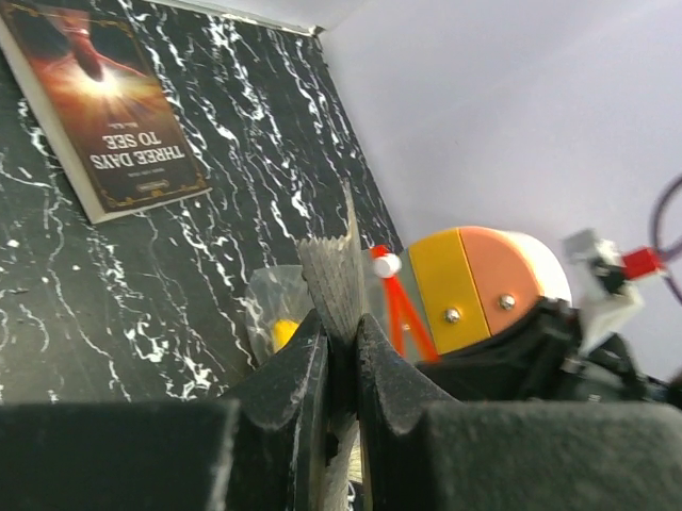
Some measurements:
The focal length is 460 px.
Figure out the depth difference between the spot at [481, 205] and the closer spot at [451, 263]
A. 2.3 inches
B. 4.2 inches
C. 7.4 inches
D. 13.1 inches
C. 7.4 inches
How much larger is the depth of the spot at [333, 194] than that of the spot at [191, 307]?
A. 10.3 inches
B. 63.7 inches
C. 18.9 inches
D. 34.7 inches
A. 10.3 inches
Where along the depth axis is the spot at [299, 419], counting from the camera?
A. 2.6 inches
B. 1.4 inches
A. 2.6 inches
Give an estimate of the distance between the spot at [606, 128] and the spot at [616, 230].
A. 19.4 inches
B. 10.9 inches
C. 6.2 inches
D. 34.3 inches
C. 6.2 inches
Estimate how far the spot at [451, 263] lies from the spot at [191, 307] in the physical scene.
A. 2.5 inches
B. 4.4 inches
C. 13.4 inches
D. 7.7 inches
C. 13.4 inches
